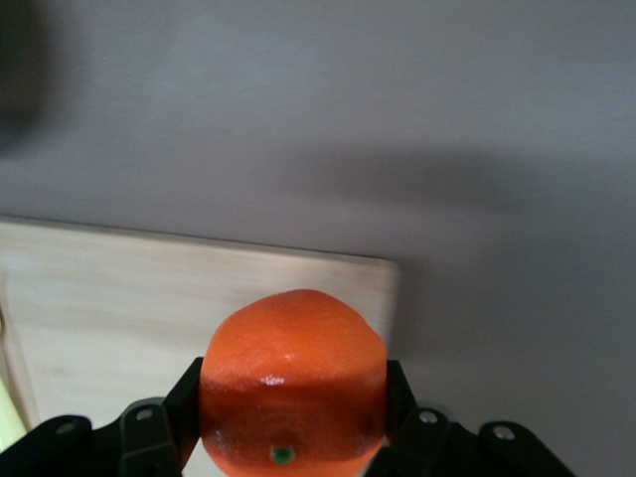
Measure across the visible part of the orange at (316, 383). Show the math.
Actual size ≈ 6.4 cm
Endpoints: (200, 383), (386, 383)
Size in pixels = 386 - 200 = 186 px
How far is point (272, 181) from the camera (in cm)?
23.7
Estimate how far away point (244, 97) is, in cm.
22.5
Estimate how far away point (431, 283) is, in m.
0.251
